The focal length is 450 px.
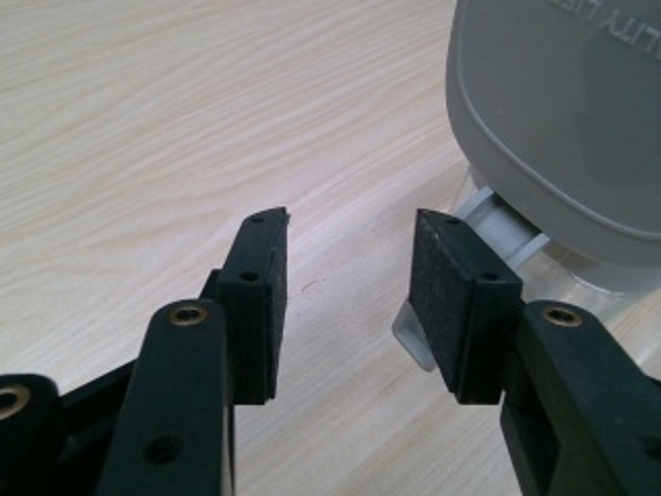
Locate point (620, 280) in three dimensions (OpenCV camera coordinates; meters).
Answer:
(0.082, 0.009, 0.128)

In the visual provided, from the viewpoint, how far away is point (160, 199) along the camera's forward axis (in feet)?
0.765

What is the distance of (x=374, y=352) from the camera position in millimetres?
193

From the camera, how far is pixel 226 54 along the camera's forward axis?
311mm

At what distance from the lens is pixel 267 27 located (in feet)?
1.095

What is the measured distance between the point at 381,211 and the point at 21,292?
6.88 inches

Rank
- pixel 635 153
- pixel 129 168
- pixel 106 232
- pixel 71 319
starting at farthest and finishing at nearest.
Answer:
pixel 129 168 → pixel 106 232 → pixel 71 319 → pixel 635 153

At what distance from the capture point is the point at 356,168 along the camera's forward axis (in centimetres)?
25.5

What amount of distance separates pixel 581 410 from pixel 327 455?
12.9 cm

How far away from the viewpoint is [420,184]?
0.824 feet

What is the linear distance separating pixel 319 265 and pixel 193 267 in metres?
0.060

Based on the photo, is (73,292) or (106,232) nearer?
(73,292)

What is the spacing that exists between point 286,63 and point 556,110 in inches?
9.85

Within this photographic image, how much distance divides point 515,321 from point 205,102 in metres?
0.251

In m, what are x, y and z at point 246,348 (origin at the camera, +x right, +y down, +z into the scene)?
(-0.016, 0.019, 0.084)

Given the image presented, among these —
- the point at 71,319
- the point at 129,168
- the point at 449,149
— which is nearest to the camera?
the point at 71,319

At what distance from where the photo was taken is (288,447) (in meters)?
0.169

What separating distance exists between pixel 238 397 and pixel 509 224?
0.271 ft

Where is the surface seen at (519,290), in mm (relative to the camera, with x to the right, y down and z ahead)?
(34, 8, 82)

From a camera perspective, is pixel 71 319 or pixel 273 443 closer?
pixel 273 443

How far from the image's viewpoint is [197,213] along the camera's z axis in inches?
9.01

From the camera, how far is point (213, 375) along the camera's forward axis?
2.45 inches

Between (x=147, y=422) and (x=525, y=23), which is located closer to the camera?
(x=147, y=422)
